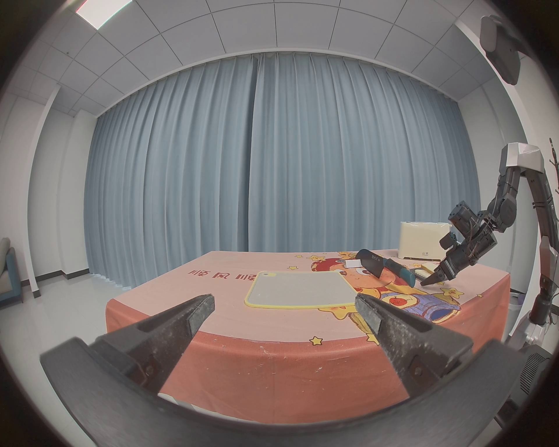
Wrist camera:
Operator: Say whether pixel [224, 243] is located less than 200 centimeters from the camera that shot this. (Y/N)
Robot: Y.
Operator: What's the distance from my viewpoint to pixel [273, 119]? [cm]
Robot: It's about 121.0 centimeters away.
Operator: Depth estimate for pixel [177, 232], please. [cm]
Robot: Depth: 129.7 centimeters.
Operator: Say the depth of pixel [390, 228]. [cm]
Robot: That's 123.3 centimeters.
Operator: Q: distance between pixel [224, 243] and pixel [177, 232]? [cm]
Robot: roughly 51.3 centimeters
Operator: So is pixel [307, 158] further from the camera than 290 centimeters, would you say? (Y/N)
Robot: N.
